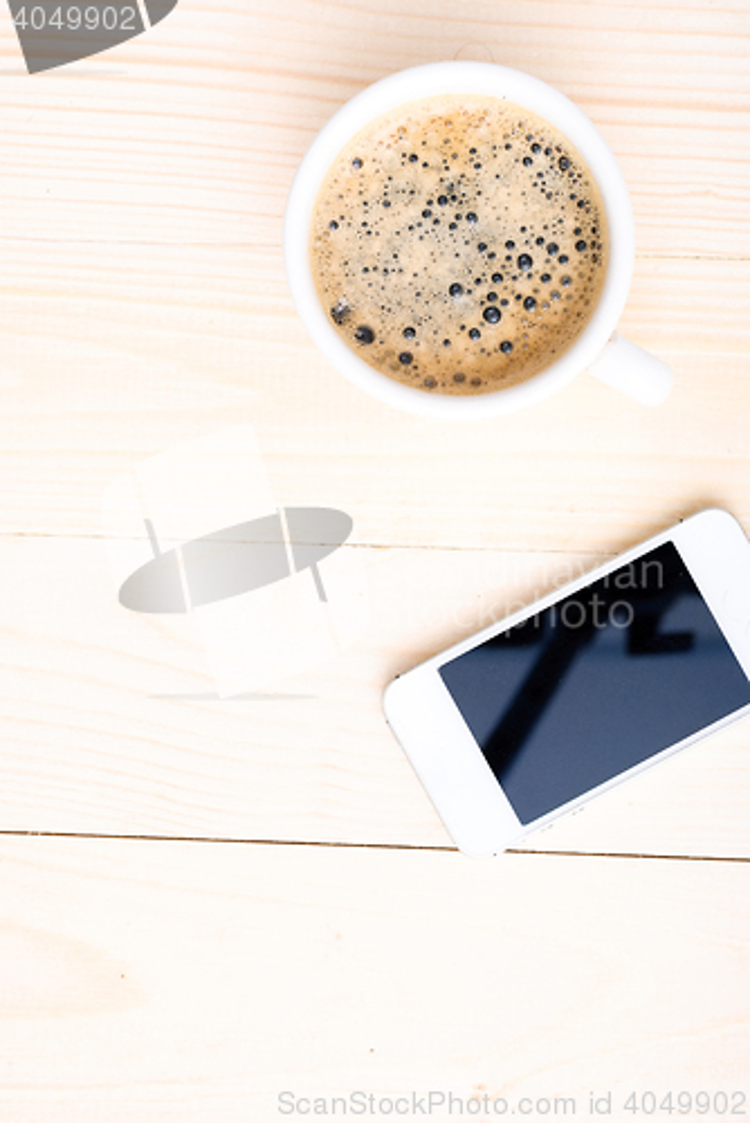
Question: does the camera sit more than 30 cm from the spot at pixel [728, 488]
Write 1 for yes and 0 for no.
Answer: 1

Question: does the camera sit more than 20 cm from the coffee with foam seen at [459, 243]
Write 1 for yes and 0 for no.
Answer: 1

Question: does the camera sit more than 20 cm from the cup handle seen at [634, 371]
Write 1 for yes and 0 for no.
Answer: 1

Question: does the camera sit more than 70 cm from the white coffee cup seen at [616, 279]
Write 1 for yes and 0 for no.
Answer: 0

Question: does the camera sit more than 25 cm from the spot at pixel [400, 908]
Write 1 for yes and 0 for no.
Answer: 1

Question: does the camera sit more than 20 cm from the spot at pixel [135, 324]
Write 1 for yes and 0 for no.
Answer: 1

